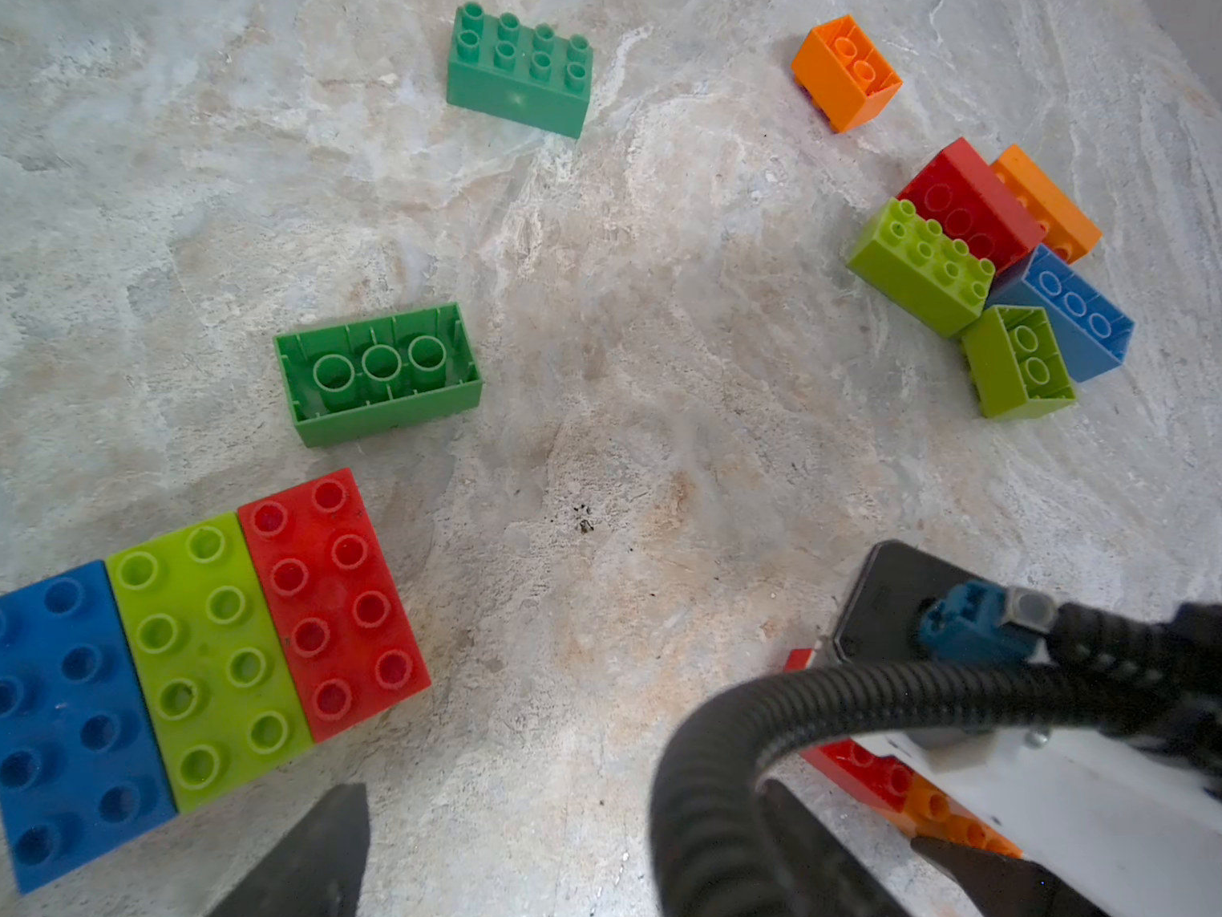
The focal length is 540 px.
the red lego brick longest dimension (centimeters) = 6.1
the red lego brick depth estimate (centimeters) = 14.4
